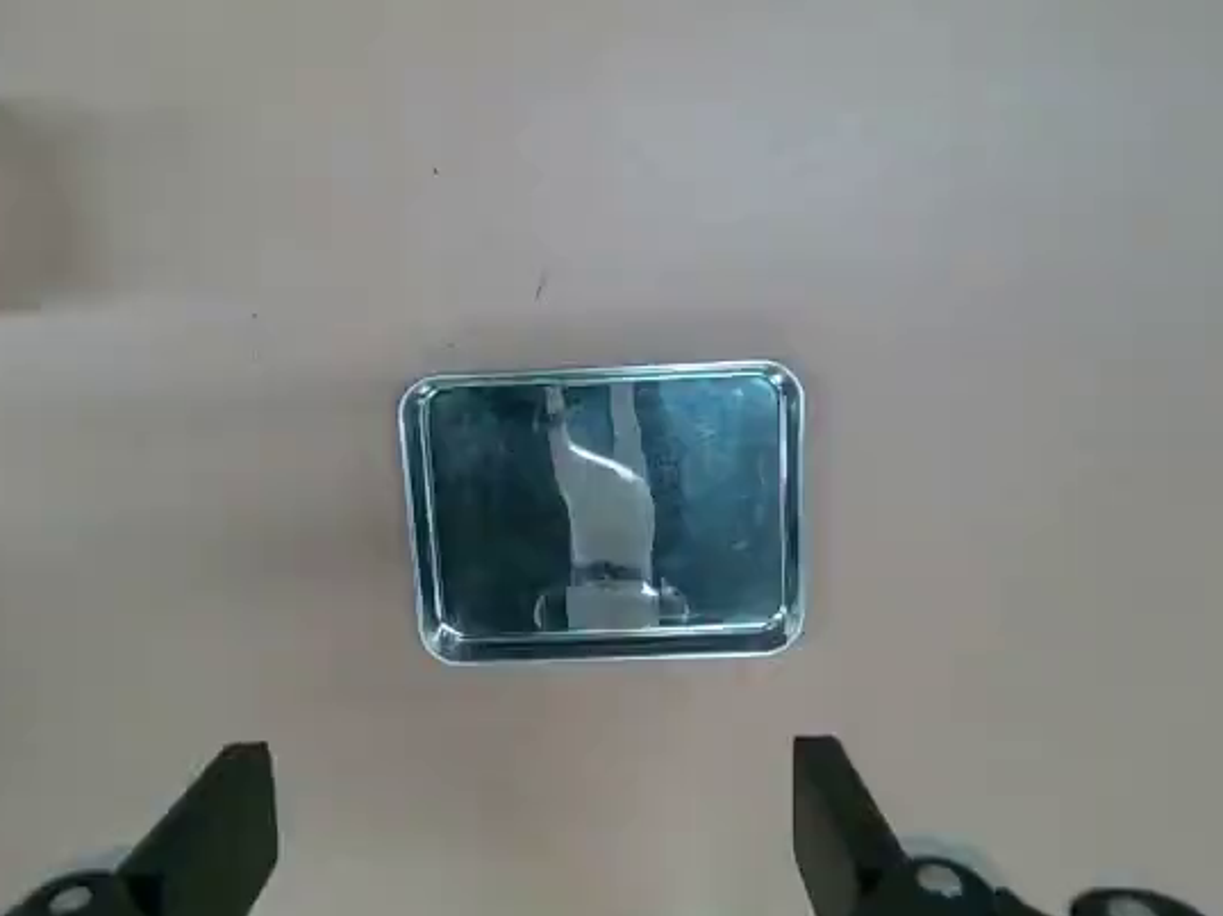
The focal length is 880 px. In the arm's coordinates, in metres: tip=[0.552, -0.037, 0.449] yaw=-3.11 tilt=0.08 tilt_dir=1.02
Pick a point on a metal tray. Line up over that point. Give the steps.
Metal tray: pixel (605, 512)
Spot straight below the gripper: (608, 397)
Offset right in the image: about -0.003 m
Offset up in the image: about -0.080 m
Image right, in the arm's axes = (cos(yaw), sin(yaw)) = (cos(-3.11), sin(-3.11)) = (-1.000, -0.032)
Image up, in the arm's axes = (-sin(yaw), cos(yaw)) = (0.032, -1.000)
Move = offset right * image right + offset up * image up = -0.003 * (-1.000, -0.032) + (-0.080) * (0.032, -1.000) = (0.000, 0.080) m
Goal = tip + move = (0.552, -0.037) + (0.000, 0.080) = (0.552, 0.043) m
Length of the move = sqrt(0.000^2 + 0.080^2) = 0.080 m
Lined up before the move (within 0.02 m)? 0.080 >= 0.02, so no
